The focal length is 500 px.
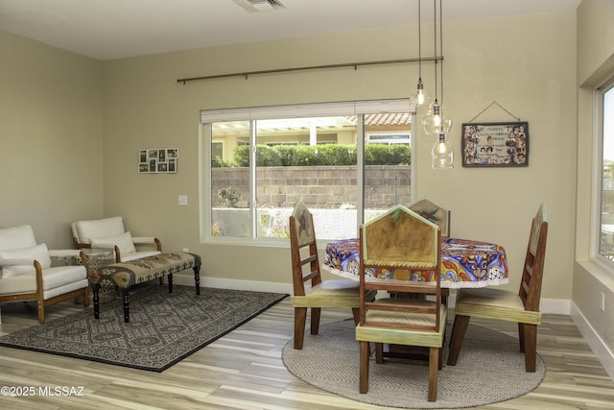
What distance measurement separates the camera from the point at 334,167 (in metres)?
5.27

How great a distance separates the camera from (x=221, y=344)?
3.72m

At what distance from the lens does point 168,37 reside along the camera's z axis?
5254 millimetres

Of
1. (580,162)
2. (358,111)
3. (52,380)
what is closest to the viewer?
(52,380)

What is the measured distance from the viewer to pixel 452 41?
4.72 metres

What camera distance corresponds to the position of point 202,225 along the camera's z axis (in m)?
5.78

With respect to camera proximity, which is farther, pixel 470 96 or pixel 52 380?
pixel 470 96

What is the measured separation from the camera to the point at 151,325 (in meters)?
4.16

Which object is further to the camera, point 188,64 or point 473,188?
point 188,64

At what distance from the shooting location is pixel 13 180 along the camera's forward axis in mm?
5078

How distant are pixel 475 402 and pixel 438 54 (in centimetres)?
327

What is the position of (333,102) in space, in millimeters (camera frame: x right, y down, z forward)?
(272, -1060, 5156)

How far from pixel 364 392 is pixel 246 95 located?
11.8 ft

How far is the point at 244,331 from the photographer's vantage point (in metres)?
4.03

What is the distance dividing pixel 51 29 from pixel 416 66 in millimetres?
3619

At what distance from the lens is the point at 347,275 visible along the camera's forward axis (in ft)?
10.3

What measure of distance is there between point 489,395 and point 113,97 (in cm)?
529

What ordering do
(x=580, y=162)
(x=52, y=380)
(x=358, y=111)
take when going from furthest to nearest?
(x=358, y=111) > (x=580, y=162) > (x=52, y=380)

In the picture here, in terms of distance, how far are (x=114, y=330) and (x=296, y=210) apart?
1802 millimetres

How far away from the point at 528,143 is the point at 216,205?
3362 millimetres

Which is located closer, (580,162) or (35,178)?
(580,162)

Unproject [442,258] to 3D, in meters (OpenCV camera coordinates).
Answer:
(0.80, 0.32, 2.94)

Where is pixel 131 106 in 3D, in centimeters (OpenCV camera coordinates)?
(-211, -119, 601)
